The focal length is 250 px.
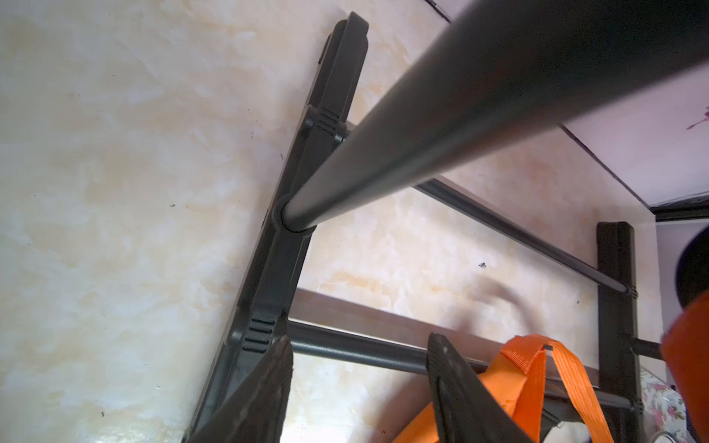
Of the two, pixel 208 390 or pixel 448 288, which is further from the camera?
pixel 448 288

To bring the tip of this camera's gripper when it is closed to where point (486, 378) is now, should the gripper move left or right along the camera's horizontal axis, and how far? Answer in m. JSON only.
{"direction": "right", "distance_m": 0.119}

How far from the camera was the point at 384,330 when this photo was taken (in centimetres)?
23.7

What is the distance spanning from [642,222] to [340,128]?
28.23 inches

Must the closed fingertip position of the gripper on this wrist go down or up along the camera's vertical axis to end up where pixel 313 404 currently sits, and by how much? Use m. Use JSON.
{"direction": "down", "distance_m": 0.097}

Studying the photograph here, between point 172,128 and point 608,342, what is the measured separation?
0.622 m

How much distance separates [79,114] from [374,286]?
0.816ft

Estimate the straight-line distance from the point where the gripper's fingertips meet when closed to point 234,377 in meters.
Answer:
0.106

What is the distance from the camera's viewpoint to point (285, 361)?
0.289ft

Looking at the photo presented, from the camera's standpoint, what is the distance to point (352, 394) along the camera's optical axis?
218 millimetres

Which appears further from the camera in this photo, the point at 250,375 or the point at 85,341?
the point at 85,341

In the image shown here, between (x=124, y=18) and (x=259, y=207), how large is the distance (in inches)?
6.25

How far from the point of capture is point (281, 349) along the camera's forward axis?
8.6cm

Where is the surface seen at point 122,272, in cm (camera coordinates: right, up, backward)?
(-15.4, -3.7, -16.1)

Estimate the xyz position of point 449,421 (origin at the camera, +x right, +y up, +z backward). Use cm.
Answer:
(2.9, -6.3, -7.9)

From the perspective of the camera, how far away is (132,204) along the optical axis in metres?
0.168

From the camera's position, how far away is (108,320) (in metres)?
0.156

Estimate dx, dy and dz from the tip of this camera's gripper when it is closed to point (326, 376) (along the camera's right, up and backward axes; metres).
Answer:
(-0.026, -0.080, -0.115)

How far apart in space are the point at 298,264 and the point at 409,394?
17.2cm

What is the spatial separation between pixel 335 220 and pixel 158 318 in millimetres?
143

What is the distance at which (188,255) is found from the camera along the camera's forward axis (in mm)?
177

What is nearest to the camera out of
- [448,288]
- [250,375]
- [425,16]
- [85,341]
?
[250,375]

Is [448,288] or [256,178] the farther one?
[448,288]

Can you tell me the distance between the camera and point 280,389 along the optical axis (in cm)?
8.3

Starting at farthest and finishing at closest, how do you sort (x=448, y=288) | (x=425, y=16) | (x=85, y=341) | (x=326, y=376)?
1. (x=425, y=16)
2. (x=448, y=288)
3. (x=326, y=376)
4. (x=85, y=341)

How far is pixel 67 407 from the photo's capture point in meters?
0.144

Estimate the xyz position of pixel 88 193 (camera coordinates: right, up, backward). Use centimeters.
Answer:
(-17.4, 1.2, -16.0)
